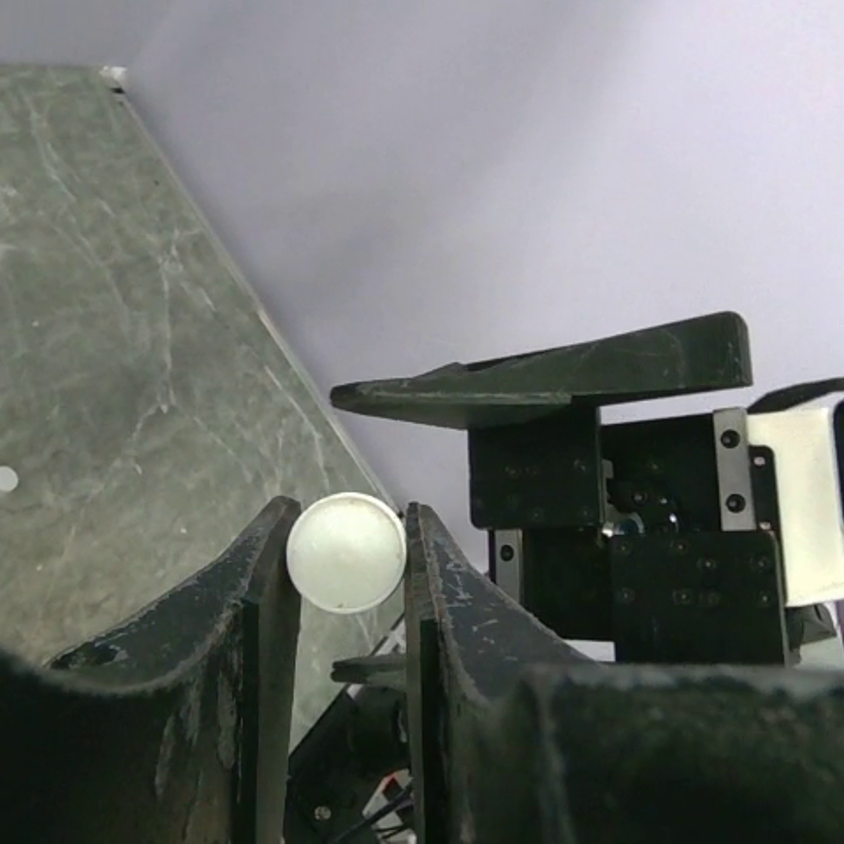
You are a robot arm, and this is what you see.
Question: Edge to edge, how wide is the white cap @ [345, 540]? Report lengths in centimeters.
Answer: ~1.8 centimeters.

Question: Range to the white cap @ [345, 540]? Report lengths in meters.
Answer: ~0.116 meters.

